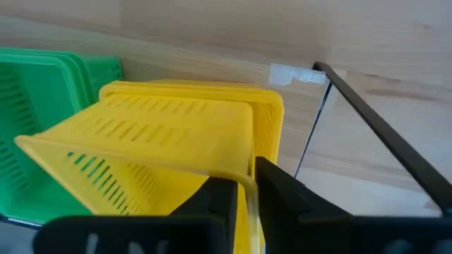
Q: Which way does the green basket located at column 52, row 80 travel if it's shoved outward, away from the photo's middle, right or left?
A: left
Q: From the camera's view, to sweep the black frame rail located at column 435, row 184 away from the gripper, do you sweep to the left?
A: no
